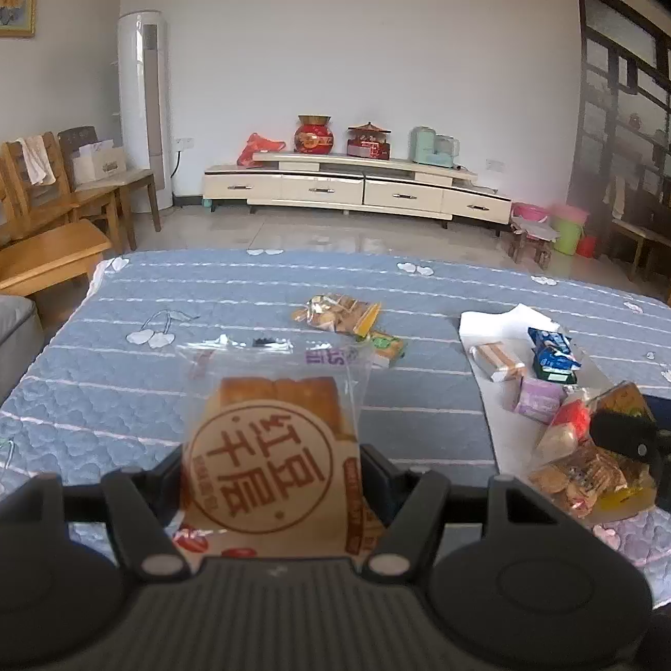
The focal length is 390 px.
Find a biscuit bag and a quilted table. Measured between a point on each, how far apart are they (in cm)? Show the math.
Biscuit bag: at (334, 313), depth ~ 44.1 cm
Quilted table: at (125, 372), depth ~ 40.7 cm
Difference in the image plane ~ 24.4 cm
Depth difference = 44.1 - 40.7 = 3.4 cm
Straight-line distance = sqrt(difference in the image plane**2 + depth difference**2) = sqrt(24.4**2 + 3.4**2) = 24.6 cm
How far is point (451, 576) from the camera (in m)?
0.054
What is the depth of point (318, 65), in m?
2.039
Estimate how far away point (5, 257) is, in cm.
94.1
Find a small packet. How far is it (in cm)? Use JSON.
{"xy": [385, 346], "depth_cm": 41.8}
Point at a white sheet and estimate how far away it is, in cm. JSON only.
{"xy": [486, 323], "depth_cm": 45.6}
